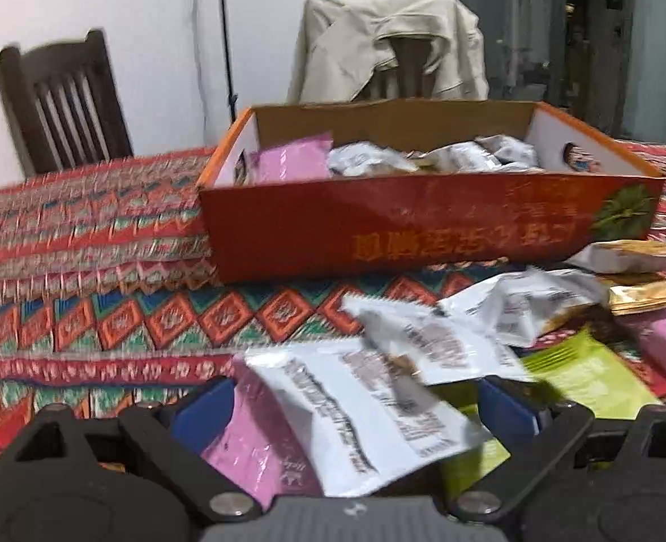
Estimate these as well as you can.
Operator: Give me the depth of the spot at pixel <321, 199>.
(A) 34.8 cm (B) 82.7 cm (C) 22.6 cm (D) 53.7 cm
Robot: C
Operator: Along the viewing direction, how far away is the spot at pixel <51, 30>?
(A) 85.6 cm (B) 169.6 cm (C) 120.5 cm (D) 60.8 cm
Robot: D
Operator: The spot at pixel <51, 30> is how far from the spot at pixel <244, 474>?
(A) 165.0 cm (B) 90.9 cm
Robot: B
